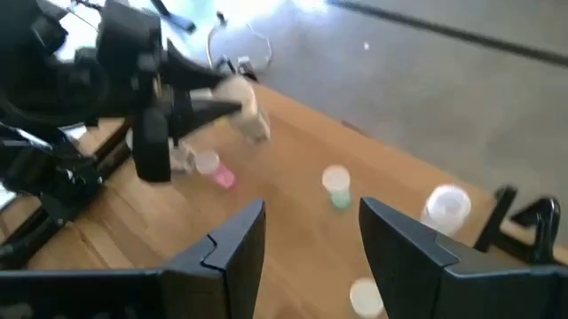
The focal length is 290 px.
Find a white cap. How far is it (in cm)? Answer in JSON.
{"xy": [335, 178], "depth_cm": 27.9}
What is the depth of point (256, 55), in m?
1.89
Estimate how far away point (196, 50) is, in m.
2.09
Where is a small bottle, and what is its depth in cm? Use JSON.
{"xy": [446, 209], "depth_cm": 24.2}
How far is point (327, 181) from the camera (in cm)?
28.0
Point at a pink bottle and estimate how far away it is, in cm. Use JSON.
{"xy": [209, 167], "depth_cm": 32.1}
